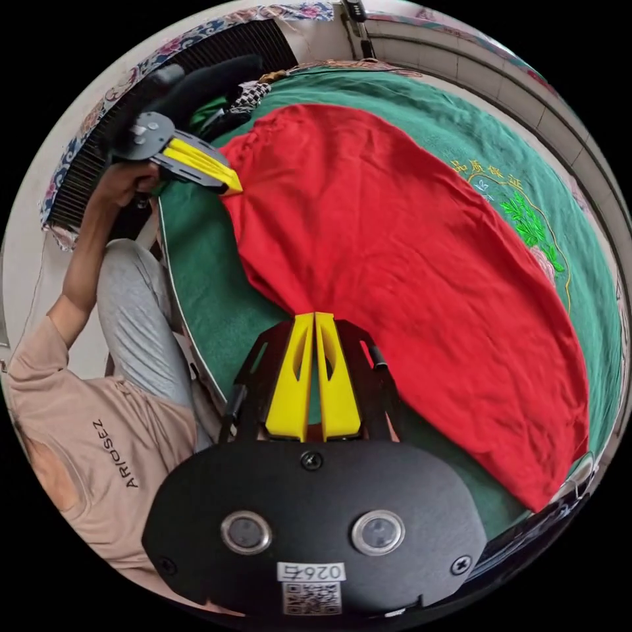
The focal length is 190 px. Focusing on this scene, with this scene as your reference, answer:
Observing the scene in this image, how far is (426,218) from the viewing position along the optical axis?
17.8 cm

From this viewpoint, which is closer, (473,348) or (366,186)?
(473,348)

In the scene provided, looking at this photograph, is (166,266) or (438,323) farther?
(166,266)

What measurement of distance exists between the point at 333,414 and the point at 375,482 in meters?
0.030

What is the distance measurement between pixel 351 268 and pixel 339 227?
0.059 metres

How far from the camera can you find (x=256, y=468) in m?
0.042

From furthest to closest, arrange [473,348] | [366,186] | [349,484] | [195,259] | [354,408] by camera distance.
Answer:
[195,259]
[366,186]
[473,348]
[354,408]
[349,484]

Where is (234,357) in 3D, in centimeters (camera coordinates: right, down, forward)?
(-11.9, 5.0, 24.4)

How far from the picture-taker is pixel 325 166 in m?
0.220

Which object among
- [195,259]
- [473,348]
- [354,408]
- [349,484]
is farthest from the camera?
[195,259]

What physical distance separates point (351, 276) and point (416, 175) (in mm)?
177

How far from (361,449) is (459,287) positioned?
0.182m

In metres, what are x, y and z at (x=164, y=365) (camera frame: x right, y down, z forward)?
(-0.329, 0.093, 0.312)

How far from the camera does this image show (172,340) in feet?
1.058

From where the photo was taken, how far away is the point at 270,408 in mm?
67

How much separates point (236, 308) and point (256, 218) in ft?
0.433

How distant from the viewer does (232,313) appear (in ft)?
0.824

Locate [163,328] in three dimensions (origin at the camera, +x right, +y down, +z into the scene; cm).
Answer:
(-31.0, 1.2, 29.7)

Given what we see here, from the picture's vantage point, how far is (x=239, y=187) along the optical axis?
23.8 centimetres

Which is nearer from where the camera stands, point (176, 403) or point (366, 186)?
point (366, 186)

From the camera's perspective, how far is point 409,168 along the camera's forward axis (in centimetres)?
18.7

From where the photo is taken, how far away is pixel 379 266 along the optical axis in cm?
18.3

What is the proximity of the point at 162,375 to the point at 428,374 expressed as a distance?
47.5cm
